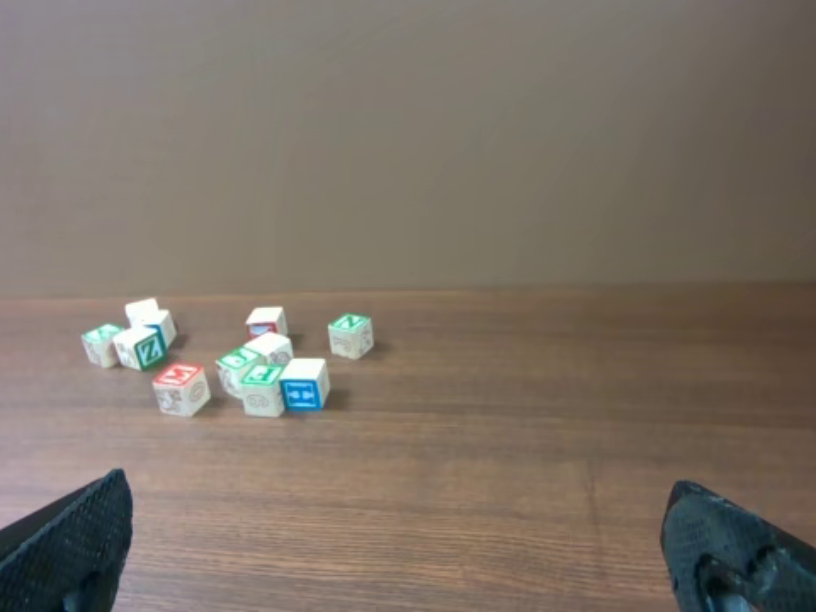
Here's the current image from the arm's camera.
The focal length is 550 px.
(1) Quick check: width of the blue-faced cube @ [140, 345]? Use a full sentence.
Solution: The real width of the blue-faced cube @ [140, 345] is roughly 41 mm.
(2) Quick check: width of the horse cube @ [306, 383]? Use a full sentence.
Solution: The real width of the horse cube @ [306, 383] is roughly 37 mm.
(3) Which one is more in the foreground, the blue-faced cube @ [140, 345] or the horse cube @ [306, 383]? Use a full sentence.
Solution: Out of the blue-faced cube @ [140, 345] and the horse cube @ [306, 383], closest to the camera is the horse cube.
